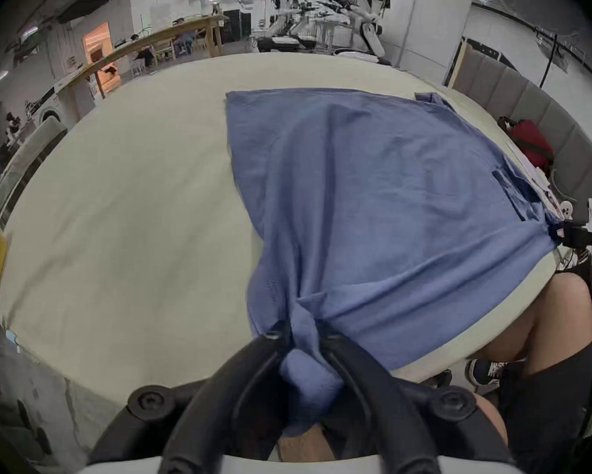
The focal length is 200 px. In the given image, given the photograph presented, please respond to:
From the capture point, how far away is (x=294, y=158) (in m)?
0.209

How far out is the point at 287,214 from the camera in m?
0.177

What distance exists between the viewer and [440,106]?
339 millimetres

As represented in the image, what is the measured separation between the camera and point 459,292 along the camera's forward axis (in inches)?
5.94

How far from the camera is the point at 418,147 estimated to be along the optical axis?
253 millimetres

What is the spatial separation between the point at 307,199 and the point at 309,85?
327mm

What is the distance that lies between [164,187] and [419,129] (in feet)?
1.321

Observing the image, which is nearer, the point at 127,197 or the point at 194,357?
the point at 194,357

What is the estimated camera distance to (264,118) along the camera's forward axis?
23.9cm

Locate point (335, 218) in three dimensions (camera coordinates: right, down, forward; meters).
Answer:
(0.037, -0.017, 0.184)

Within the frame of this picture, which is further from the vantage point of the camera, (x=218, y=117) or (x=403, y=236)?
(x=218, y=117)

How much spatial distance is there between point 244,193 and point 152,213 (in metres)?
0.092

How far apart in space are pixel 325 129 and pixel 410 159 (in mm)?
126

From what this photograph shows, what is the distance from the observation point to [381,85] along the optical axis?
0.417 meters

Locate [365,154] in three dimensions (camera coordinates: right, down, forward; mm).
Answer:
(89, -106, 231)

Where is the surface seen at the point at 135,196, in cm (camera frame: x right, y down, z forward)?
(-17.1, -4.3, 16.6)

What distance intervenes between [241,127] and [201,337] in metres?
0.237

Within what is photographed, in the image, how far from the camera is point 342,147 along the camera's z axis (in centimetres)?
23.2

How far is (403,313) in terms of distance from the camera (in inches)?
5.61

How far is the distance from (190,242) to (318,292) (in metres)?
0.110

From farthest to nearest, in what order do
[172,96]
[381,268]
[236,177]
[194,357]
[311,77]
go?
[311,77] → [172,96] → [236,177] → [381,268] → [194,357]

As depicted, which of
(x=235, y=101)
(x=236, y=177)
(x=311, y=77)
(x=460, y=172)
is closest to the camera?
(x=236, y=177)
